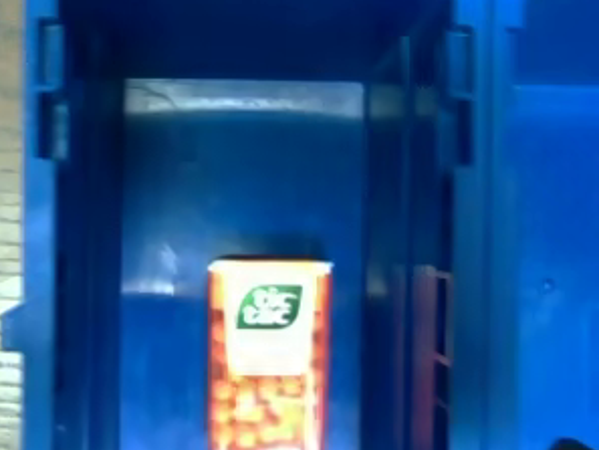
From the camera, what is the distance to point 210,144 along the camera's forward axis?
21.7cm

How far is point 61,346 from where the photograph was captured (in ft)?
0.446

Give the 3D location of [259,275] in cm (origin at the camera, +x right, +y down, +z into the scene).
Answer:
(-1.2, 1.4, 18.1)

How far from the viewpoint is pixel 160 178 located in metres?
0.215

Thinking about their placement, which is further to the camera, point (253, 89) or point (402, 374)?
point (253, 89)

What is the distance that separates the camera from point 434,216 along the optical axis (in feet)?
0.508

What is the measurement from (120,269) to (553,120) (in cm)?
15.3

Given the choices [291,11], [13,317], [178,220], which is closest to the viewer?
[13,317]

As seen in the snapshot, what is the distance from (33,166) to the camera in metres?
0.132

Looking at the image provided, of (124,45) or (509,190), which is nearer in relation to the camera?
(509,190)

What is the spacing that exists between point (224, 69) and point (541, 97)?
10.7 centimetres

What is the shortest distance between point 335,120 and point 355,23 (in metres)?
0.058

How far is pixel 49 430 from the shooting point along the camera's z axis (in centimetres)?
12.9

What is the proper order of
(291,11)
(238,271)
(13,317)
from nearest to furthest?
(13,317) < (291,11) < (238,271)

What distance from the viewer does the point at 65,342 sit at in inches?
5.51

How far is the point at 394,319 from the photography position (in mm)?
184

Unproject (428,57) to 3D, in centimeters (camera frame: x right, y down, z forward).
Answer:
(3.0, -3.9, 15.8)

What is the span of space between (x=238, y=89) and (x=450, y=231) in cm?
10.2

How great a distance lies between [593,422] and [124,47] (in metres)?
0.195

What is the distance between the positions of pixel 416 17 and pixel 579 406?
14.7 centimetres

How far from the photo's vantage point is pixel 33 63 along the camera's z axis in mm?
131

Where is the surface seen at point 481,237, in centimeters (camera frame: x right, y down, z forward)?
(3.7, 0.3, 14.1)

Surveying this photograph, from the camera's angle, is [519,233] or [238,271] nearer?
[238,271]
